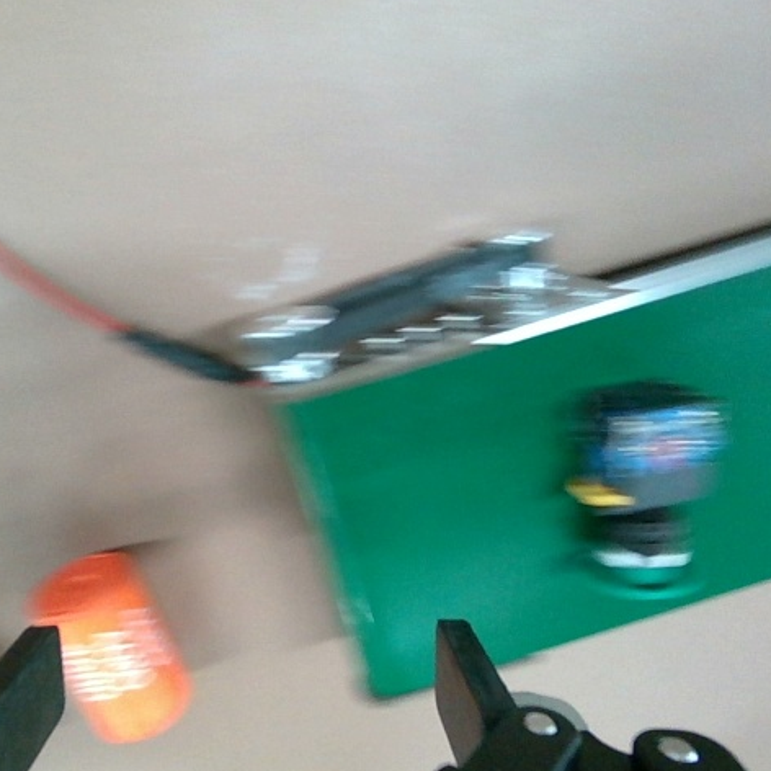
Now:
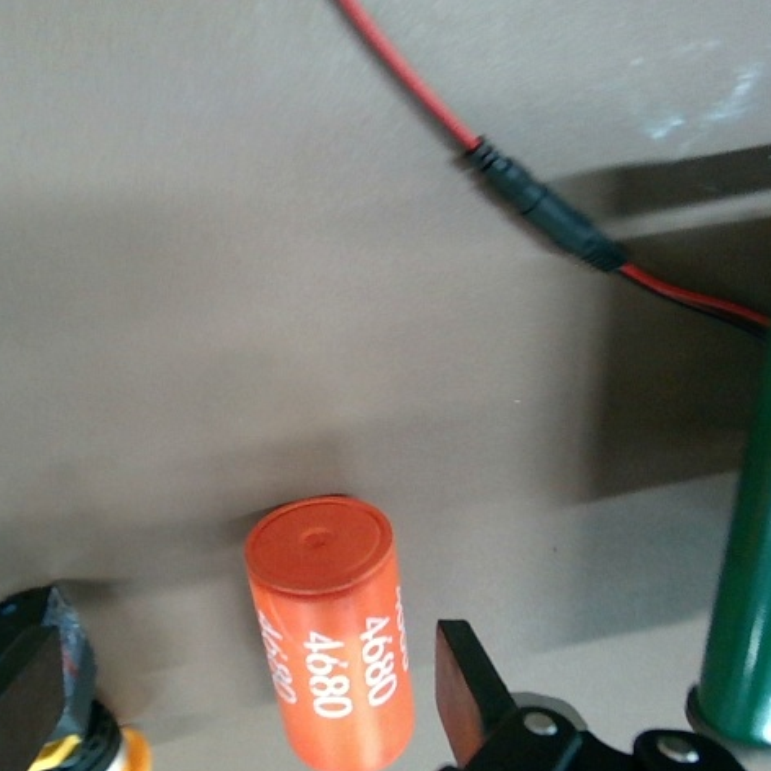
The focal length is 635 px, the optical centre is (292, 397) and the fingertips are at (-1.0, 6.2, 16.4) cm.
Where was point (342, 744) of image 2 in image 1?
[119, 718]
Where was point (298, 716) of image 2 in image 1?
[84, 702]
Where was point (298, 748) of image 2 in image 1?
[92, 725]
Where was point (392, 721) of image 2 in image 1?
[160, 698]
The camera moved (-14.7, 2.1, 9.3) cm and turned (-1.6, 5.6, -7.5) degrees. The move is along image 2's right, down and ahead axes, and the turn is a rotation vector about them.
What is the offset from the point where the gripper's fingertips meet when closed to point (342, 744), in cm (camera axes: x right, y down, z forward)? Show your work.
Same point in image 1: (119, 718)
Lens distortion: small
Without the rotation = (119, 718) rotated by (1.6, -5.6, 7.5) degrees = (12, 677)
Parallax in x = 12 − 342 = -330 px
Pixels from centre = 12 − 292 = -280 px
Depth = (focal length × move right − pixels from centre × move ahead) / parallax = (635 × (-14.7) − (-280) × 9.3) / (-330) = (-9334.5 − (-2604)) / (-330) = -6730.5 / (-330) = 20.4 cm
Right of the camera = (x − centre x) × depth / focal length = (342 − 292) × 20.4 / 635 = 1.6 cm
Down from the camera = (y − centre y) × depth / focal length = (744 − 397) × 20.4 / 635 = 11.1 cm
Offset = (right, down, depth) − fingertips = (1.6, 11.1, 20.4) − (-1.0, 6.2, 16.4) = (2.6, 4.9, 4.0) cm
If I closed now, would that point be between the fingertips? no
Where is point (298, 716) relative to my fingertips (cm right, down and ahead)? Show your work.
Same point in image 1: (84, 702)
Lens distortion: small
Without the rotation = (84, 702) rotated by (1.6, -5.6, 7.5) degrees = (-23, 658)
Parallax in x = -23 − 298 = -321 px
Pixels from centre = -23 − 292 = -315 px
Depth = (focal length × move right − pixels from centre × move ahead) / parallax = (635 × (-14.7) − (-315) × 9.3) / (-321) = (-9334.5 − (-2929.5)) / (-321) = -6405 / (-321) = 20.0 cm
Right of the camera = (x − centre x) × depth / focal length = (298 − 292) × 20.0 / 635 = 0.2 cm
Down from the camera = (y − centre y) × depth / focal length = (716 − 397) × 20.0 / 635 = 10.0 cm
Offset = (right, down, depth) − fingertips = (0.2, 10.0, 20.0) − (-1.0, 6.2, 16.4) = (1.2, 3.8, 3.6) cm
If I closed now, would that point be between the fingertips? no
